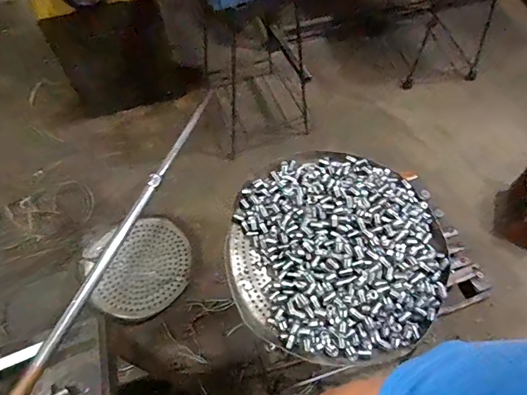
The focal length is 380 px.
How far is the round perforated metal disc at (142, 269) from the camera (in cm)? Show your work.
Edge pixels: (80, 262), (191, 262)
Actual size ~ 41.1 cm
Apparent size = 191 - 80 = 111 px
Distance from the camera = focal length * actual size / apparent size = 380 * 41.1 / 111 = 140.7 cm
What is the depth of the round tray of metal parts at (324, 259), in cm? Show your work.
Edge pixels: (225, 261), (450, 262)
Actual size ~ 39.8 cm
Apparent size = sqrt((450 - 225)**2 + (262 - 261)**2) = 225 px
Distance from the camera = focal length * actual size / apparent size = 380 * 39.8 / 225 = 67.2 cm
